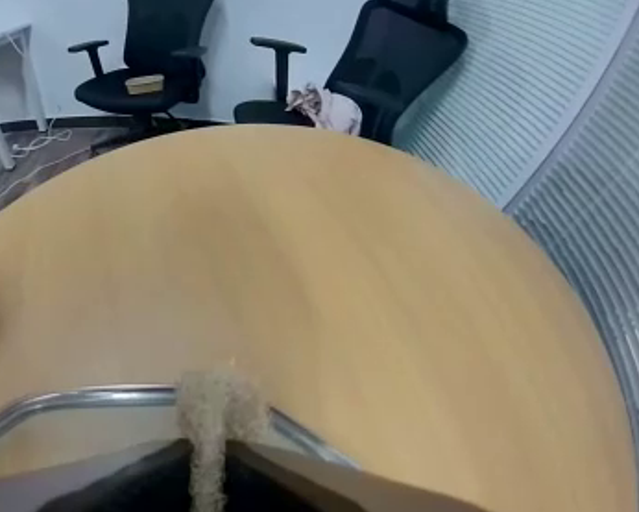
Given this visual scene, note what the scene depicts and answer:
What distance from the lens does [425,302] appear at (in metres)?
0.273

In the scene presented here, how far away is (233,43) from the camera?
1451 mm

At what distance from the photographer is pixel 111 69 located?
1.257m

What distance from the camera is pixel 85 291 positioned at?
5.48 inches

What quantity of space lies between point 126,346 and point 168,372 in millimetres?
32

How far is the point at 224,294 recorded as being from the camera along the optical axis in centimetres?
18.5

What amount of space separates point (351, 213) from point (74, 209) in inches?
10.65

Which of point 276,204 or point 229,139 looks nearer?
point 276,204

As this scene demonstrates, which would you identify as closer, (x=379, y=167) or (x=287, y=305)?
(x=287, y=305)

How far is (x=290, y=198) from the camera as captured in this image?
28.9cm

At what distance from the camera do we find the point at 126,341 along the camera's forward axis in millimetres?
133

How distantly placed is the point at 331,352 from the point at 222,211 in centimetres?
14.9

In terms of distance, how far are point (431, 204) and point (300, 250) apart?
9.98 inches

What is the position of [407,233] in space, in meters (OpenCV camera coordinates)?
(0.099, -0.026, 0.335)

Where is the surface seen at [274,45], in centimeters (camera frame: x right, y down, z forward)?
(-12.4, -89.5, 108.5)

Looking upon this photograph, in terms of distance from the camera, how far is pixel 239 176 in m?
0.282

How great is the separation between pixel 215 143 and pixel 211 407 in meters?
0.301

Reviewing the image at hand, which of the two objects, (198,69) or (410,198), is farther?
(198,69)

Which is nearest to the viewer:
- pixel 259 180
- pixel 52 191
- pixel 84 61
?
pixel 52 191

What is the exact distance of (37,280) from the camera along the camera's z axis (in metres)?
0.126

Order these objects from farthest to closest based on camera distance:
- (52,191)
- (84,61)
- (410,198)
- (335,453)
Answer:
(84,61) > (410,198) > (52,191) > (335,453)

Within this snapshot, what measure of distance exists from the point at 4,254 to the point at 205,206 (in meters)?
0.176

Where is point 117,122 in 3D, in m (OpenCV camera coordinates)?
(-1.258, -0.971, 1.493)
